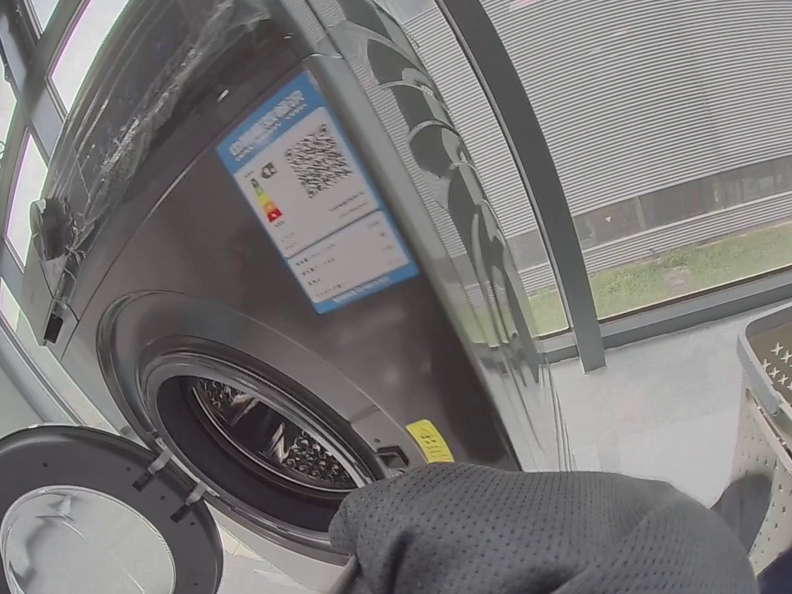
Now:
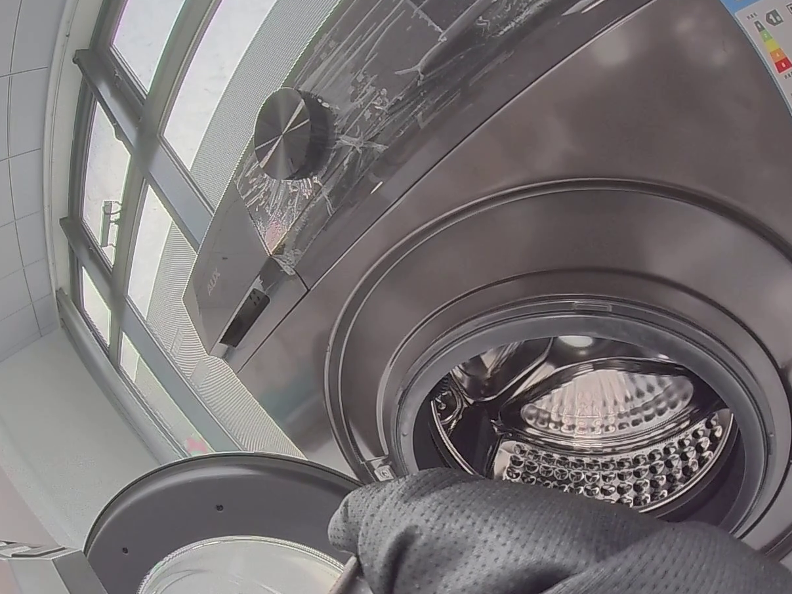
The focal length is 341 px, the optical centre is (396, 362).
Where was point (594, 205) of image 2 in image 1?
[192, 306]
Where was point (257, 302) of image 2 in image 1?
[56, 321]
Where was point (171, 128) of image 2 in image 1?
[58, 73]
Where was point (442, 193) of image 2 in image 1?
[119, 286]
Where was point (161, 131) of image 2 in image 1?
[48, 74]
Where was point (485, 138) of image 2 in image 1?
[127, 260]
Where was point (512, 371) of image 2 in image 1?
hidden
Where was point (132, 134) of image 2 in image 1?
[21, 77]
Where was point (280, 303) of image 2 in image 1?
[67, 325]
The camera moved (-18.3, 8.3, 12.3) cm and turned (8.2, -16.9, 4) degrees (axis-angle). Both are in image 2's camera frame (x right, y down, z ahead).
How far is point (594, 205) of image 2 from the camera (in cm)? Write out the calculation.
Match in image 1: (192, 306)
Lens distortion: too large to triangulate
Estimated depth ≈ 15.0 cm
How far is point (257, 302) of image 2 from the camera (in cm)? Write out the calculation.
Match in image 1: (56, 321)
Lens distortion: too large to triangulate
Estimated depth ≈ 29.7 cm
